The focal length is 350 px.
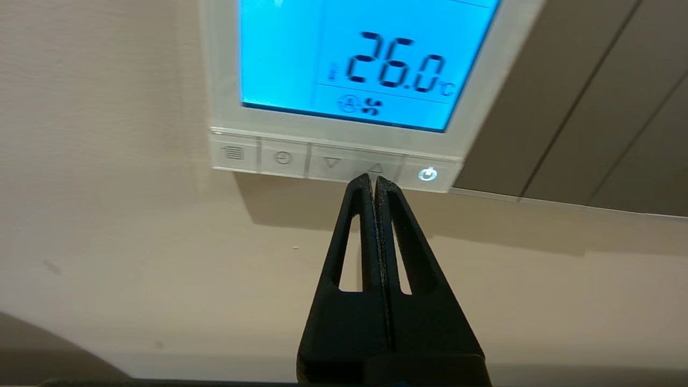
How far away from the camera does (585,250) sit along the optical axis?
0.19 meters

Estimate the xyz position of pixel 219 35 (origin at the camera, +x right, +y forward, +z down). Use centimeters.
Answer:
(-3.2, 9.0, -4.2)

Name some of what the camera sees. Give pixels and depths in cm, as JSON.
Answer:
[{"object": "buttons", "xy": [283, 158], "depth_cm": 11.6}, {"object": "lit power key", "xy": [428, 174], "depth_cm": 12.3}, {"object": "panel", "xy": [221, 80], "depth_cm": 9.7}]

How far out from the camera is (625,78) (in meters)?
0.11

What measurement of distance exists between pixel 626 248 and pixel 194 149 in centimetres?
22.1

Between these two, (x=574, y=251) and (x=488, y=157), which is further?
(x=574, y=251)

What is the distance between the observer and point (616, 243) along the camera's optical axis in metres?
0.18

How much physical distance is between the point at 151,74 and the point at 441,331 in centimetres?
11.4

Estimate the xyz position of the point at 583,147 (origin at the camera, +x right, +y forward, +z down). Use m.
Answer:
(0.083, 0.121, -0.018)

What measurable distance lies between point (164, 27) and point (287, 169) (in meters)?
0.06

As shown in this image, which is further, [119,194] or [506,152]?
[119,194]

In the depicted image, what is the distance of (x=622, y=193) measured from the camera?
0.13 metres

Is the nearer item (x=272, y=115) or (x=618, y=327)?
(x=272, y=115)

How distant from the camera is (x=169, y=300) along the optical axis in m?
0.20

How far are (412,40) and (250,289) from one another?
0.16 meters

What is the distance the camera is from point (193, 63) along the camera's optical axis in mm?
110

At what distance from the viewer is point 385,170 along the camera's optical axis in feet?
0.40

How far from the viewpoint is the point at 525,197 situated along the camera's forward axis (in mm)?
134
